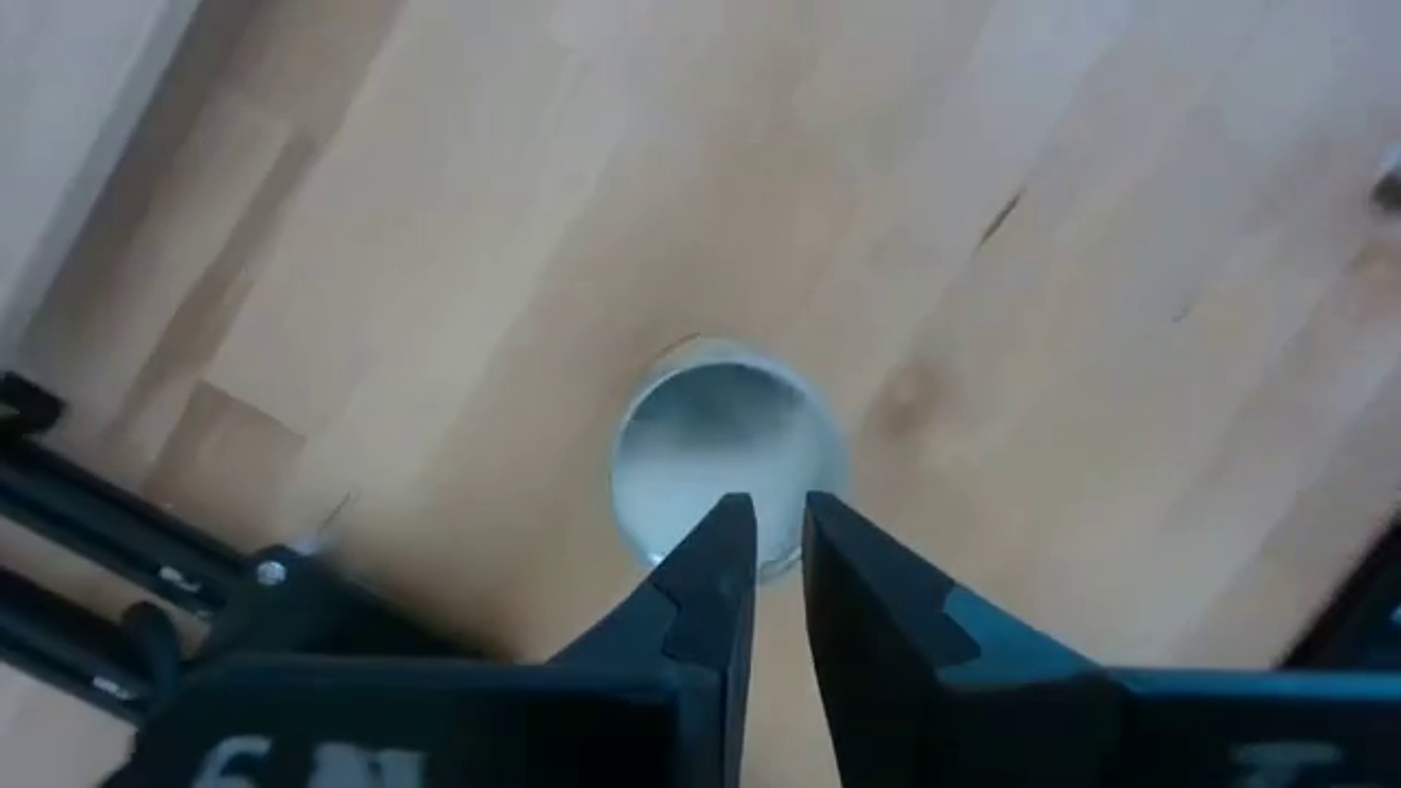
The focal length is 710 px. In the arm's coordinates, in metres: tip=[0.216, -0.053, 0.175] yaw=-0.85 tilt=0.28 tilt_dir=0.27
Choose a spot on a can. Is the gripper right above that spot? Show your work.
Can: at (723, 452)
Going straight down, the gripper lands at: (704, 436)
Gap right in the image ≈ 0.005 m
Gap up in the image ≈ -0.005 m
Image right, in the arm's axes = (cos(yaw), sin(yaw)) = (cos(-0.85), sin(-0.85)) = (0.660, -0.751)
Image up, in the arm's axes = (-sin(yaw), cos(yaw)) = (0.751, 0.660)
Move = gap right × image right + gap up × image up = 0.005 × (0.660, -0.751) + (-0.005) × (0.751, 0.660) = (0.000, -0.007) m
New position = tip + move = (0.216, -0.053) + (0.000, -0.007) = (0.216, -0.060) m
Distance to move = √(0.000² + (-0.007)²) = 0.007 m
Lined up (within 0.02 m)? 0.007 < 0.02, so yes
